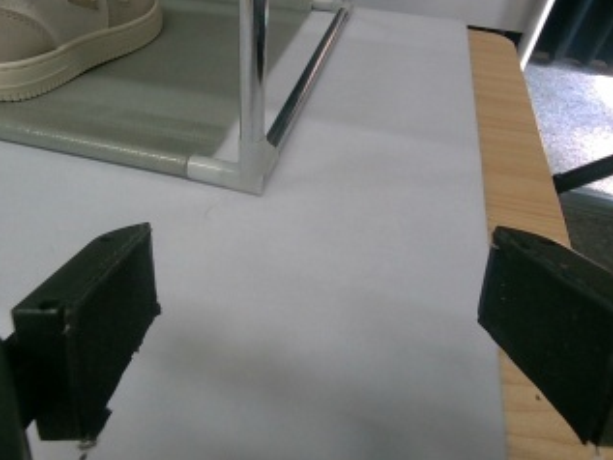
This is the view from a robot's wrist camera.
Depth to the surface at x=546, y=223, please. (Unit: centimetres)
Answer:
21.7 centimetres
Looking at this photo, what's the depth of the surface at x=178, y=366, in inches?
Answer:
5.1 inches
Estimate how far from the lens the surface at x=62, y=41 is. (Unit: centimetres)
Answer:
23.6 centimetres
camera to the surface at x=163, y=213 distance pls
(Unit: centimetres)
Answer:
17.6 centimetres
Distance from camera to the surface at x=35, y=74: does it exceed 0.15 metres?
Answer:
yes
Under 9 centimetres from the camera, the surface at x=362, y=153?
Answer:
no
